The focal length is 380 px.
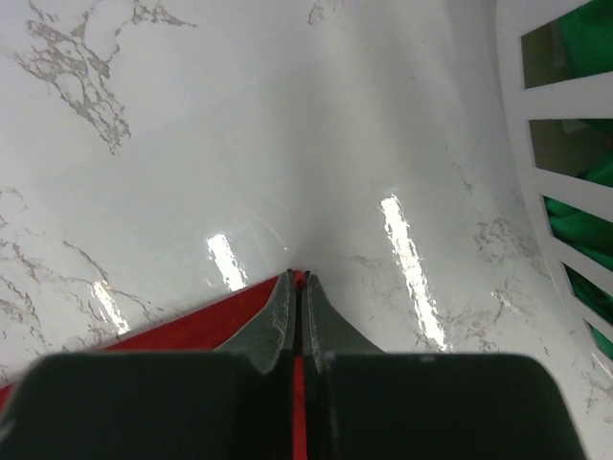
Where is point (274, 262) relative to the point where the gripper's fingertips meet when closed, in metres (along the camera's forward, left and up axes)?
(0.005, 0.010, 0.008)

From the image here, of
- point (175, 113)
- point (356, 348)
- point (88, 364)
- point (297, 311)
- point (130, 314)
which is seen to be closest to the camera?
point (88, 364)

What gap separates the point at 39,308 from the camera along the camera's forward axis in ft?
0.54

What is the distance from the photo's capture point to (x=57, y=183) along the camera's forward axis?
0.492ft

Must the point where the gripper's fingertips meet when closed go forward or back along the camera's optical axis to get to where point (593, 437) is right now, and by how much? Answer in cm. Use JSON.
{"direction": "forward", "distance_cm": 1.9}

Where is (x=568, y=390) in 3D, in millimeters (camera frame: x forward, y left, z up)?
(163, -116, -70)

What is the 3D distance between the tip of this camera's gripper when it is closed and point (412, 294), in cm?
4.7

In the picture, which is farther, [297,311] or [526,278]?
[526,278]

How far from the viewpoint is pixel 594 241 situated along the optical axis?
0.307ft

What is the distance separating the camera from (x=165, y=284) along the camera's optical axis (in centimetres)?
15.9

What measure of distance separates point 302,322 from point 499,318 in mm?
101

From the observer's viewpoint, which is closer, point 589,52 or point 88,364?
point 88,364

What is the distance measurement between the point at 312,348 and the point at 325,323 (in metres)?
0.01

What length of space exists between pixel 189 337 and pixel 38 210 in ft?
0.27

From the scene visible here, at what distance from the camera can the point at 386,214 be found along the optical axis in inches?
5.76

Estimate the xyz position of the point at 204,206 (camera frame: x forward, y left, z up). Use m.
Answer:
(0.149, 0.040, 0.010)

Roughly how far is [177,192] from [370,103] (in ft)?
0.27

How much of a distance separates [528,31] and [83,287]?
18.3 centimetres

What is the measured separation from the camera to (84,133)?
0.14m

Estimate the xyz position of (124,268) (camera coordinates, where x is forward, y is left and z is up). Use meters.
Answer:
(0.158, 0.077, -0.016)

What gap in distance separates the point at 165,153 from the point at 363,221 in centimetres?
8.1

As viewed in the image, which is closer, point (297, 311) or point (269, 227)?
point (297, 311)

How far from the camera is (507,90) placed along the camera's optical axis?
0.11 metres

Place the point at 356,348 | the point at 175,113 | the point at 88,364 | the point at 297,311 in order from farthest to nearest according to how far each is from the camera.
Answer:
the point at 175,113 > the point at 297,311 > the point at 356,348 > the point at 88,364

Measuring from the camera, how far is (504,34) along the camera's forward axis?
107 mm

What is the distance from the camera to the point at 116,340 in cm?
16.7

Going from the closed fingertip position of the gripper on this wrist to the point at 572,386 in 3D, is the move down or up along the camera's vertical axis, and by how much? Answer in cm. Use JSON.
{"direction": "down", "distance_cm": 4.7}
